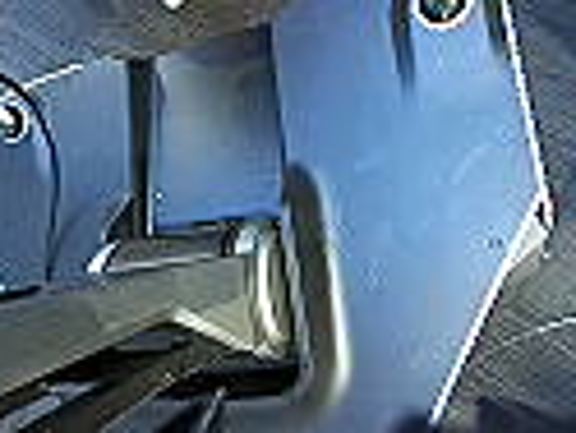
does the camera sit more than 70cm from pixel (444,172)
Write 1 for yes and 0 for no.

0

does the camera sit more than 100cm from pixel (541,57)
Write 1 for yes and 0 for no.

0

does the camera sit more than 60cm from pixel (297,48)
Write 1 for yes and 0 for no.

0

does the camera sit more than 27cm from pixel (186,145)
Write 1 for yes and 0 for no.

1

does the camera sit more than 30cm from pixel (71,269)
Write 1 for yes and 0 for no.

1

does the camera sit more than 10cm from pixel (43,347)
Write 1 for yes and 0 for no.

1

